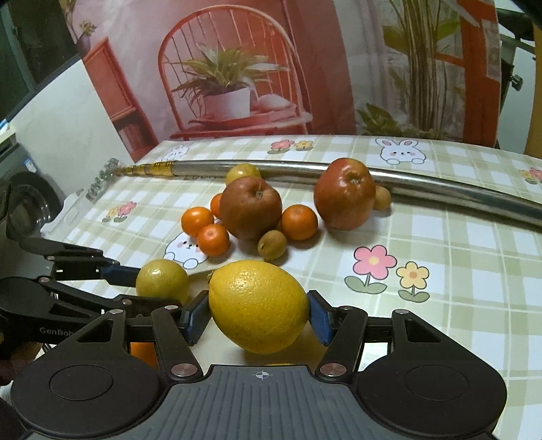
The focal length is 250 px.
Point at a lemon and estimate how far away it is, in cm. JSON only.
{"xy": [258, 305], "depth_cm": 12.1}
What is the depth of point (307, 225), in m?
0.250
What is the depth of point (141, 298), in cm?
16.6
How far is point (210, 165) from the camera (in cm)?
40.1
